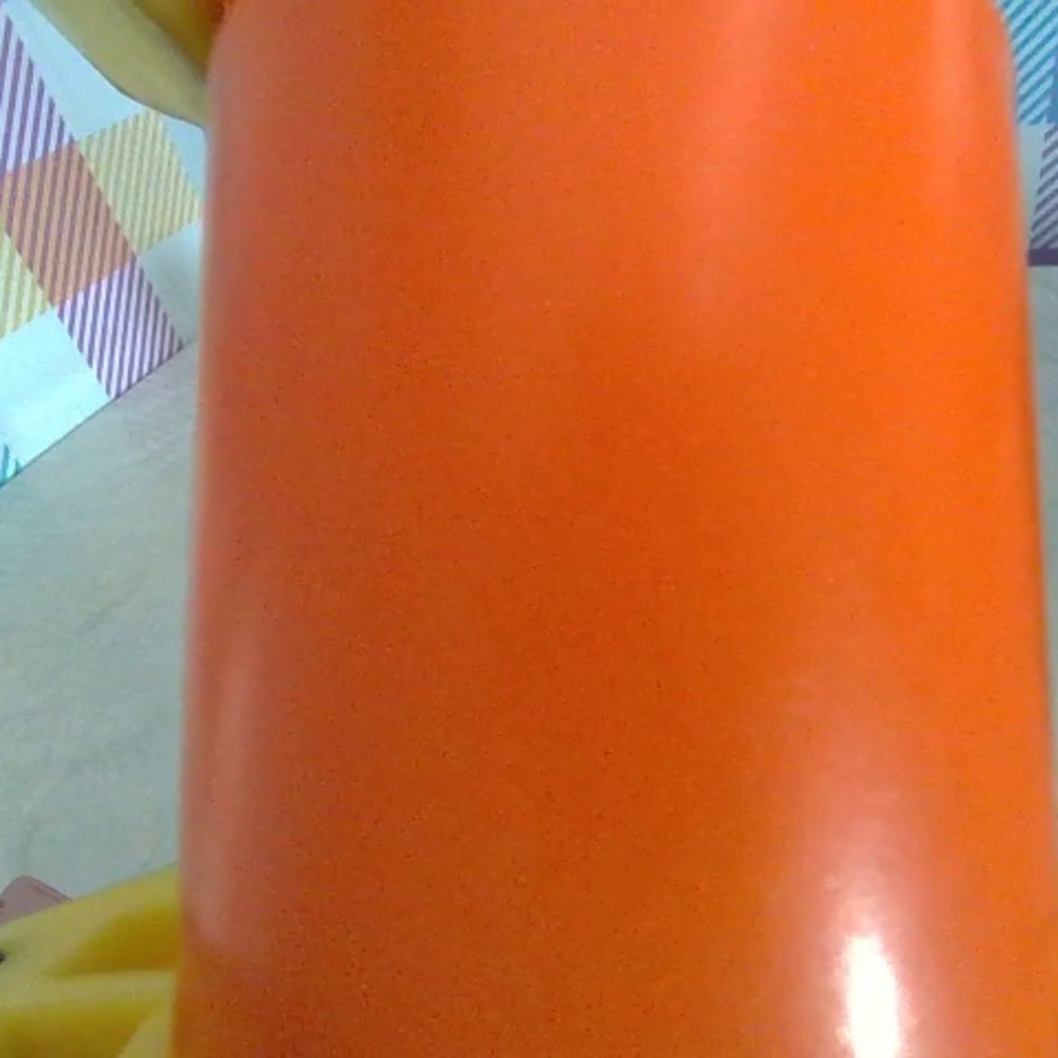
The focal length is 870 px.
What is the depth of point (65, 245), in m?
0.624
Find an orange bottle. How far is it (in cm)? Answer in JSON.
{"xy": [618, 611], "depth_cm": 4.7}
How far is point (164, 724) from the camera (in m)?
0.387
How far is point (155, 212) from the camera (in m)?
0.697
